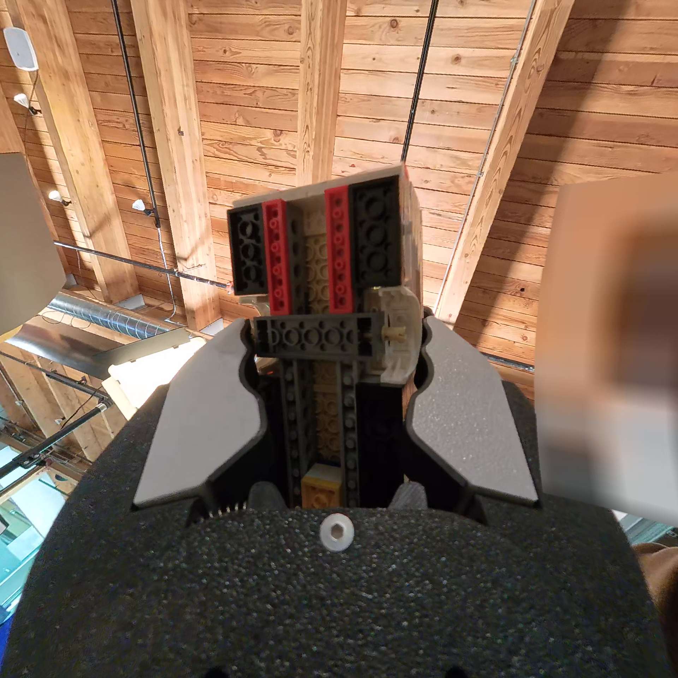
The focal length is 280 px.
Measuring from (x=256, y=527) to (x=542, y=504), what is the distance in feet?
0.185

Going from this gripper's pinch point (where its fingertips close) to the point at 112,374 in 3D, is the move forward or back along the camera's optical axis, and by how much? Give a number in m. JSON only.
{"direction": "forward", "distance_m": 0.679}

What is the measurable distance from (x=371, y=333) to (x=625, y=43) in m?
2.647

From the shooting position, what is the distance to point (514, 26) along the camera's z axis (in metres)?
1.644

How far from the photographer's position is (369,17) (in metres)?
1.828

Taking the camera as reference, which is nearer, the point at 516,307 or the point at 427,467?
the point at 427,467

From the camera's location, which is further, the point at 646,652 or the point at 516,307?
the point at 516,307

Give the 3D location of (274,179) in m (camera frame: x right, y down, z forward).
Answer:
(-0.567, -1.405, 2.502)

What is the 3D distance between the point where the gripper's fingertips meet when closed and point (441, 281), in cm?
247.4

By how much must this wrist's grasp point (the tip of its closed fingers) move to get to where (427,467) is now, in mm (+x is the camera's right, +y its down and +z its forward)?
(22, 41, -76)

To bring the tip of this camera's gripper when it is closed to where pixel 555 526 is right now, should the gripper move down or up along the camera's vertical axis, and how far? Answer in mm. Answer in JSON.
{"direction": "down", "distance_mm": 45}

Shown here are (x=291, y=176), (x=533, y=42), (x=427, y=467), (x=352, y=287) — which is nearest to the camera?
(x=427, y=467)

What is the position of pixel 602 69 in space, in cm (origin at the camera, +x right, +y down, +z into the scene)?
(148.9, -152.1, 160.6)

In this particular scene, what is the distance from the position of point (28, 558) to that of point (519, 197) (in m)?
8.385

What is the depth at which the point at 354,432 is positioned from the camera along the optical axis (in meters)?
0.105

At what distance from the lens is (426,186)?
2144 millimetres

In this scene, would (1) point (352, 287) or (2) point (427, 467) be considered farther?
(1) point (352, 287)

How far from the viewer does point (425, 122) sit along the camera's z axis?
197.6cm

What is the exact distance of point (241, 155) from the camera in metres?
2.500

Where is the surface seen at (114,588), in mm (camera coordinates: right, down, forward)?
(-36, 40, 45)

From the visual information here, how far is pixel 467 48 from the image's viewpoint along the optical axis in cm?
174.9

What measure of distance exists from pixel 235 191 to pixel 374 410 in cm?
309.5

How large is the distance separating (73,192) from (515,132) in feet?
12.574

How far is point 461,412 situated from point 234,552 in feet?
0.201

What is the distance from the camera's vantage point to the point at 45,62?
2.388 m

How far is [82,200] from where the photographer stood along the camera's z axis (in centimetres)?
288.8

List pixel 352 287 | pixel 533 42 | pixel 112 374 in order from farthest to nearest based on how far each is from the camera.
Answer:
pixel 533 42, pixel 112 374, pixel 352 287
